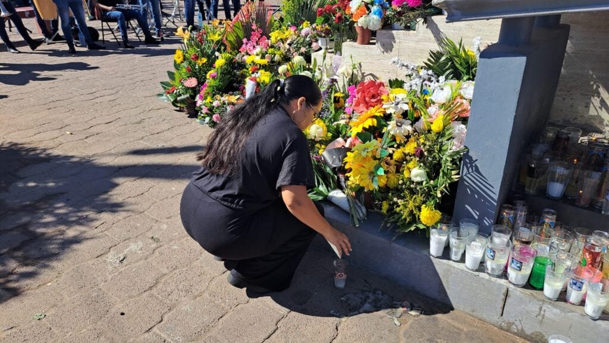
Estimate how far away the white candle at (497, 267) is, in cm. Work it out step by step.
Endpoints: (484, 264), (506, 264)
True size ≈ 10.6 cm
Apparent size = 506 − 484 = 22 px
Focal length ≈ 460 px
Distance = focal length × true size ÷ apparent size = 460 × 10.6 ÷ 22 = 221.6 cm
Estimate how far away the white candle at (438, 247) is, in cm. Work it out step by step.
Endpoints: (438, 238), (438, 257)
True size ≈ 10.2 cm
Apparent size = 257 − 238 = 19 px
Distance = focal length × true size ÷ apparent size = 460 × 10.2 ÷ 19 = 246.9 cm
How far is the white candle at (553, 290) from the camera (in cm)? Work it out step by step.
Endpoints: (543, 286), (563, 286)
True size ≈ 9.2 cm
Apparent size = 563 − 543 = 20 px
Distance = focal length × true size ÷ apparent size = 460 × 9.2 ÷ 20 = 211.6 cm
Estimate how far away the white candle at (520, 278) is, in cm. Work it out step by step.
Endpoints: (506, 275), (529, 275)
True size ≈ 11.1 cm
Apparent size = 529 − 506 = 23 px
Distance = focal length × true size ÷ apparent size = 460 × 11.1 ÷ 23 = 222.0 cm
